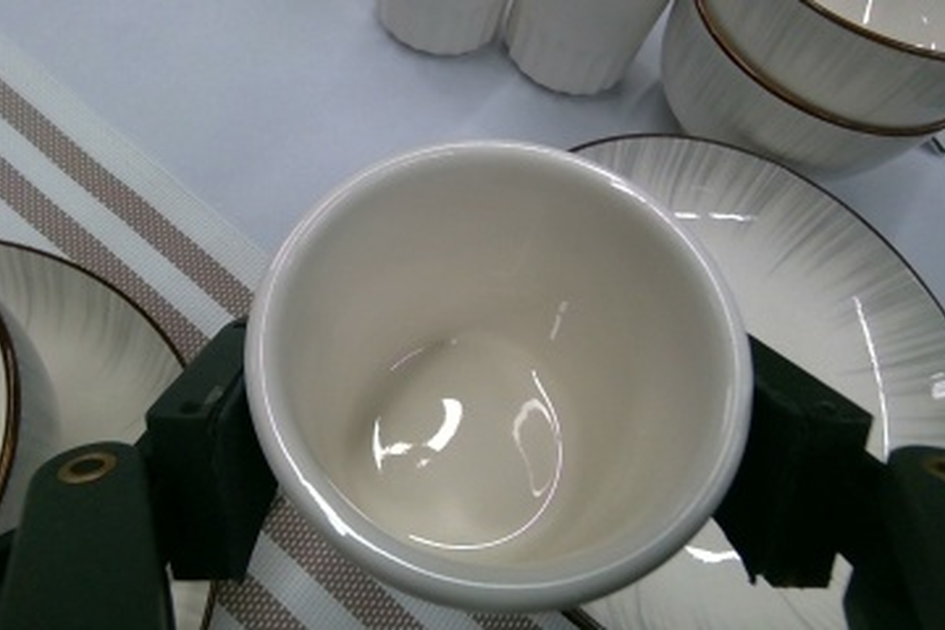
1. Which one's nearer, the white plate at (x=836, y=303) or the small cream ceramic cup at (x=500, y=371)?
The small cream ceramic cup.
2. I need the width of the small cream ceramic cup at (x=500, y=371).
Roughly 63 mm.
